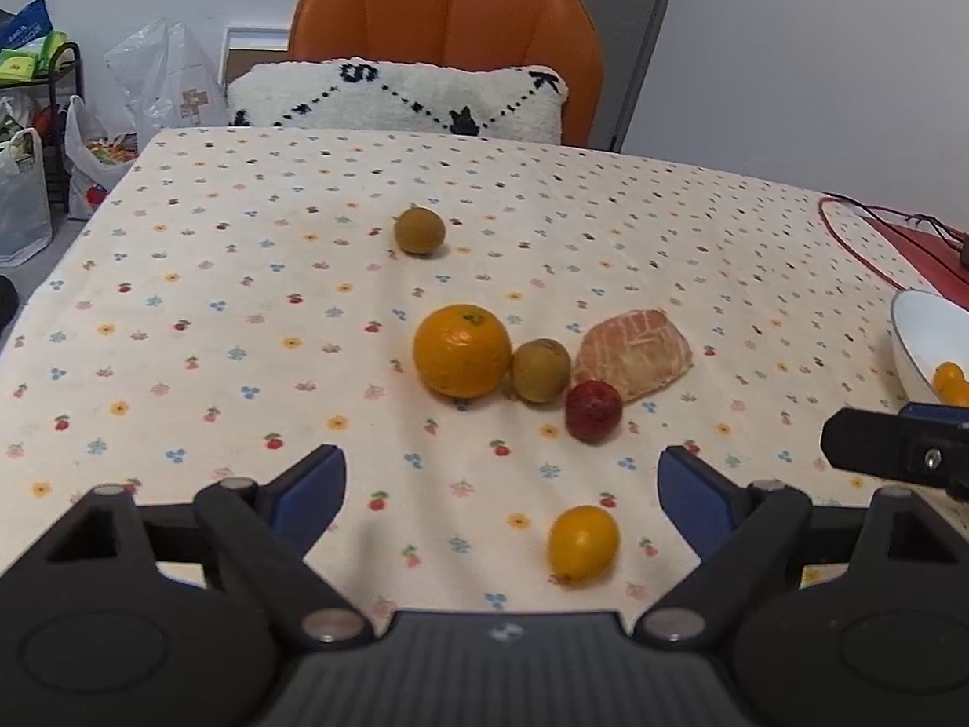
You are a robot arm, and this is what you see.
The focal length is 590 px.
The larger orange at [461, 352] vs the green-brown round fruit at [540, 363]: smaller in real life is the green-brown round fruit.
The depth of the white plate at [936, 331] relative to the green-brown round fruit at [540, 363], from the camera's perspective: farther.
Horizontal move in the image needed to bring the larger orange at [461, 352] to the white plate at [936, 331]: right.
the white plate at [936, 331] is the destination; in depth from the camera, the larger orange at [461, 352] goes farther
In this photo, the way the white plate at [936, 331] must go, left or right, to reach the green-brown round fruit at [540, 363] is left.
